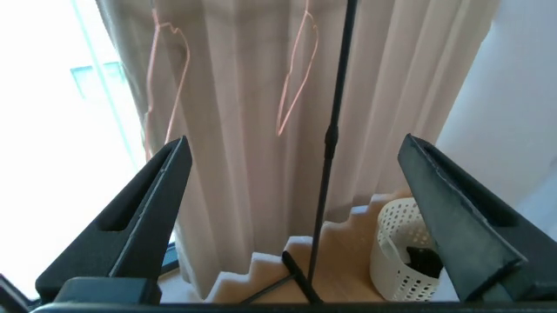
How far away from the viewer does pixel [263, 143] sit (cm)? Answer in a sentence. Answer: Looking through the camera, pixel [263, 143] is about 91.4 centimeters away.
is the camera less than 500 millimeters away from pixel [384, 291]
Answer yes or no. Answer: No
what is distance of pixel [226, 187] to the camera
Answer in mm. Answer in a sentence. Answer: In camera coordinates, pixel [226, 187] has a depth of 904 millimeters.
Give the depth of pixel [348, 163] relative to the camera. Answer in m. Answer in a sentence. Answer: In this image, the depth of pixel [348, 163] is roughly 1.214 meters.
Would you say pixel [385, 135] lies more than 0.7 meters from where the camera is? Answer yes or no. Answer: Yes
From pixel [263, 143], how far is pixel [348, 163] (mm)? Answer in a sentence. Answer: As the crow flies, pixel [263, 143] to pixel [348, 163] is 467 millimeters.
